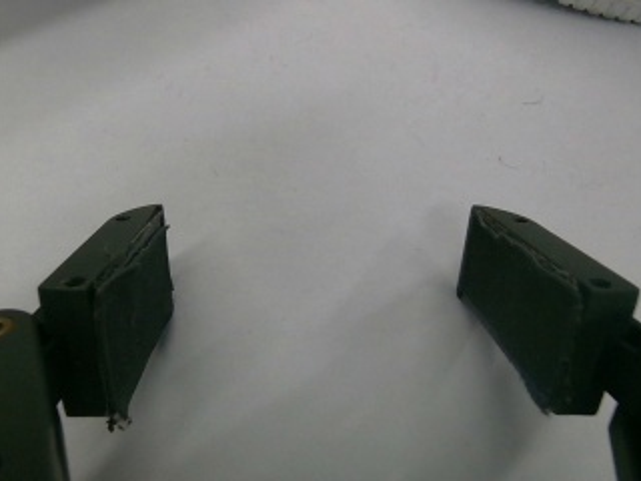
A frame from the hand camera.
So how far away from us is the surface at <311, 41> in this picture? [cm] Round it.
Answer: Roughly 15cm from the viewpoint.
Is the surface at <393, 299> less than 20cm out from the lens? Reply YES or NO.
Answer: YES
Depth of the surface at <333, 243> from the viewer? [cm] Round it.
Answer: Around 11cm.
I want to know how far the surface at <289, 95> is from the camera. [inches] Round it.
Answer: Its depth is about 5in.
